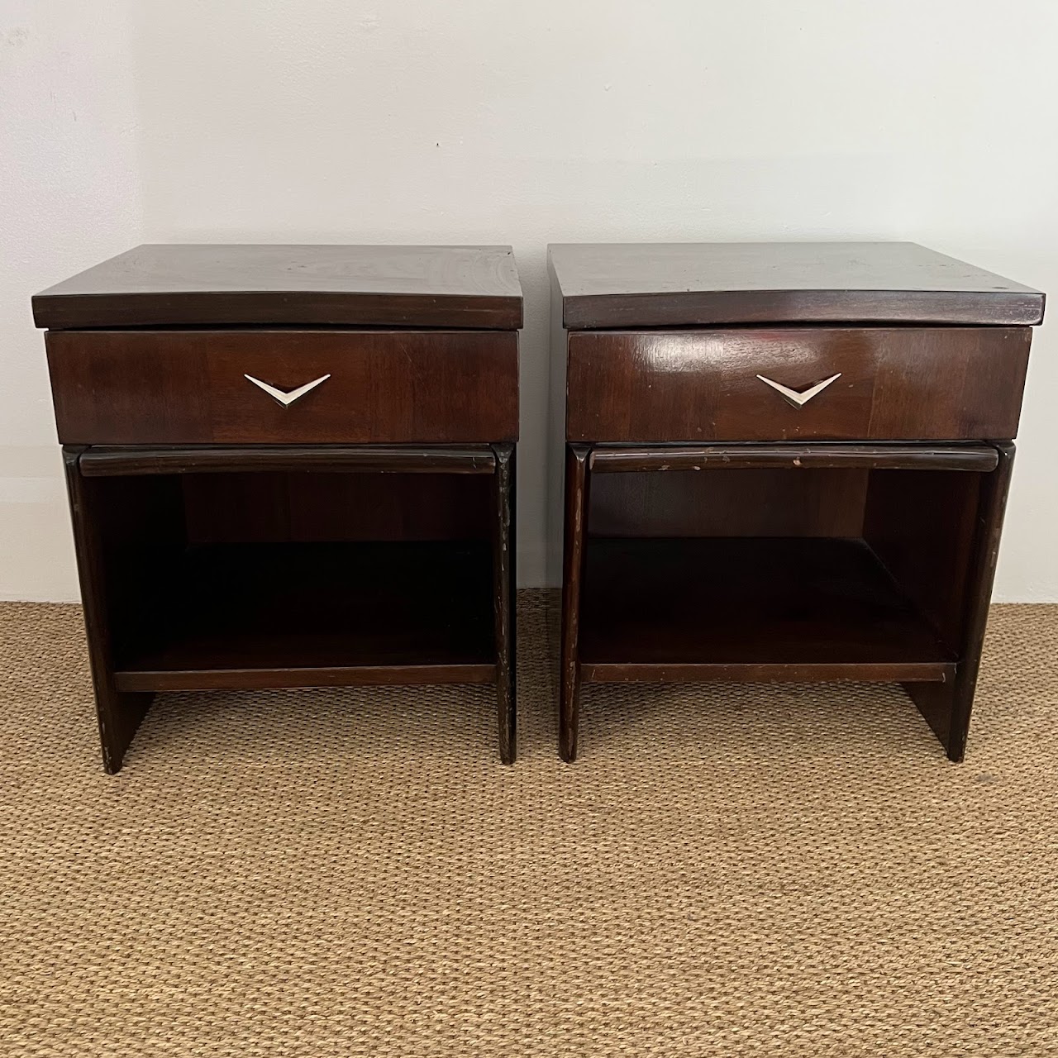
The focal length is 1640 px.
Is the lower shelf at (751, 614) more remote from the camera than the wooden drawer at (284, 362)? Answer yes or no.
Yes
is the spot at pixel (639, 702) behind the table top at (781, 284) depth-wise
Answer yes or no.
Yes
Say which is more distant from the camera: the spot at pixel (181, 459) or the spot at pixel (535, 48).
Farther: the spot at pixel (535, 48)
